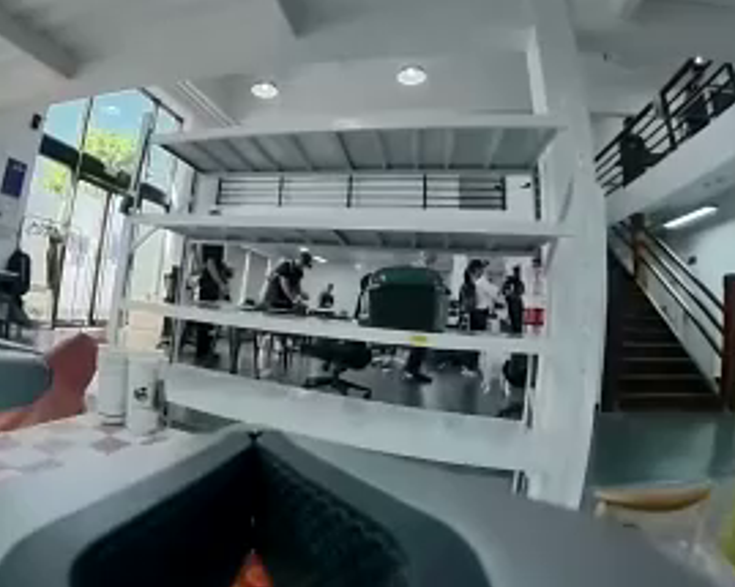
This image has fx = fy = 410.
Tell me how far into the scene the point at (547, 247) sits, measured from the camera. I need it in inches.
Roughly 74 in from the viewpoint.
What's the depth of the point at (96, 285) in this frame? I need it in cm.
Close to 541 cm.
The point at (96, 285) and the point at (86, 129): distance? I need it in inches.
About 95 in apart.
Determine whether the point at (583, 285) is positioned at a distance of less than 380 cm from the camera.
yes
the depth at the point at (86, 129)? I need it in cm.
The point at (86, 129) sits about 469 cm away.
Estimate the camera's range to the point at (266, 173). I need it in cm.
231 cm.
